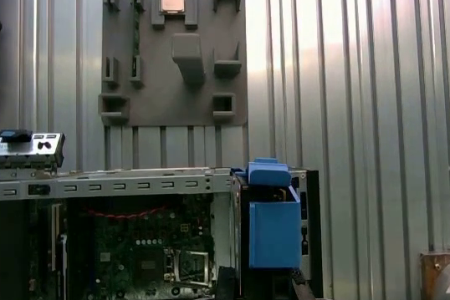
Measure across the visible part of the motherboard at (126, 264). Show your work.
True span ≈ 24.4 cm
Opposite edges: (30, 268), (214, 262)
Span in the image = √((214 - 30)² + (268 - 262)²) = 184 px
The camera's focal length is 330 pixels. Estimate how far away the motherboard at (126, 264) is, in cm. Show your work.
Depth = focal length × true span / span in the image = 330 × 24.4 / 184 = 43.8 cm
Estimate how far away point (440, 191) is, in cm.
50.0
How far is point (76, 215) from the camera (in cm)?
39.8
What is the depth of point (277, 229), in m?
0.13
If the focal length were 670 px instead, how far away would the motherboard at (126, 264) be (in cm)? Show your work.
Depth = focal length × true span / span in the image = 670 × 24.4 / 184 = 88.8 cm
